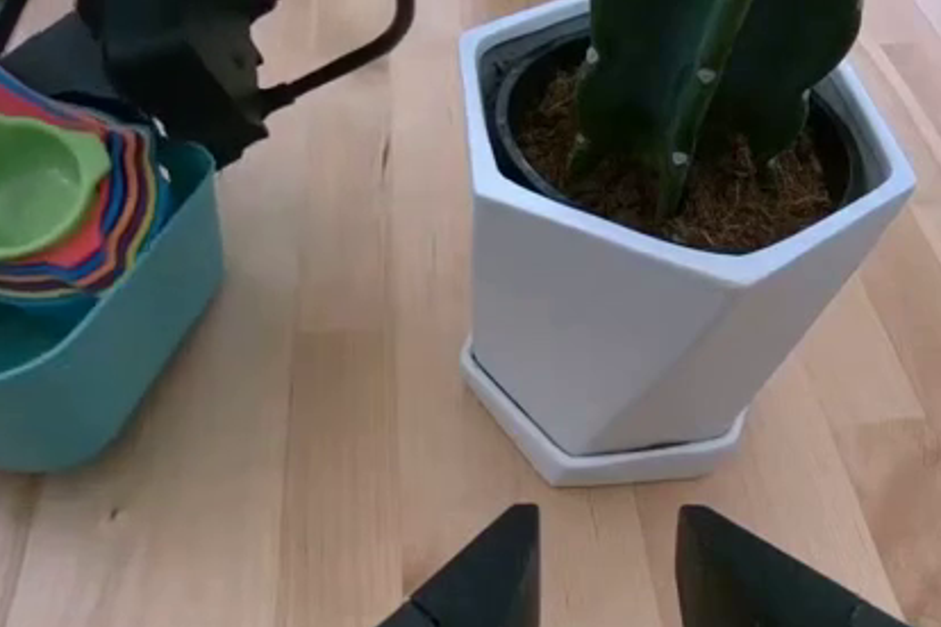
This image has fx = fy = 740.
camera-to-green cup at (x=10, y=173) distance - 25.4 cm
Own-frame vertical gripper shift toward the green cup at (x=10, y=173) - up
